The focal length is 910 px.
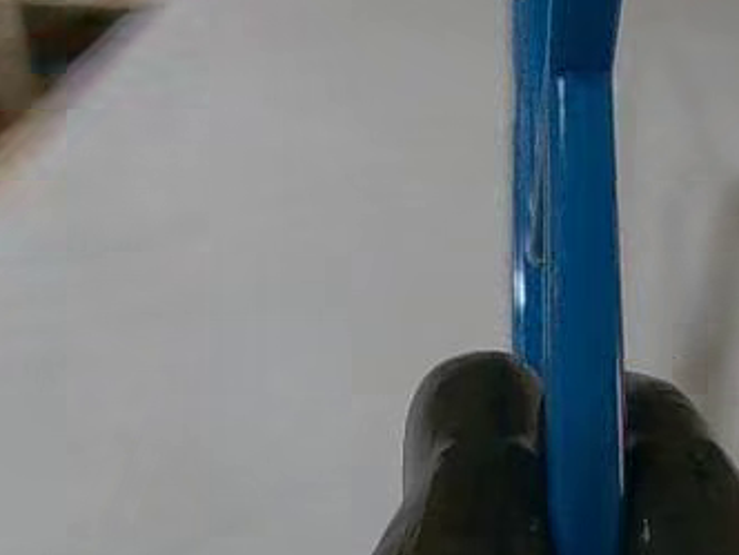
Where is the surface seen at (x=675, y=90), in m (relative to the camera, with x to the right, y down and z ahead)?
(0.113, -0.070, 0.329)

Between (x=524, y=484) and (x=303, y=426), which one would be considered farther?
(x=303, y=426)

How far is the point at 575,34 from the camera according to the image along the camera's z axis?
0.09m

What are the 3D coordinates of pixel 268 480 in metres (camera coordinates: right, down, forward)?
(-0.020, 0.041, 0.184)

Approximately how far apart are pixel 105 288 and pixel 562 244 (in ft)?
0.62

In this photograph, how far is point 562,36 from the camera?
86 millimetres

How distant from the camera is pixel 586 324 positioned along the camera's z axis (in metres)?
0.07

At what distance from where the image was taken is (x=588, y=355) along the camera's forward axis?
0.07 meters

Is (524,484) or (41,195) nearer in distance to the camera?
(524,484)

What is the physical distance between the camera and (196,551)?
0.17 m

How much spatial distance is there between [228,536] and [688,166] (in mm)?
188

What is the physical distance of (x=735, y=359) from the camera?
0.20 metres

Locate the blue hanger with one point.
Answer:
(570, 159)

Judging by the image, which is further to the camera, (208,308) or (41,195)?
(41,195)

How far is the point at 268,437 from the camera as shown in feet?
0.64

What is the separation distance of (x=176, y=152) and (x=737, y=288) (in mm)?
181

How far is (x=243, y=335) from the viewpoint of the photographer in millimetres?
225
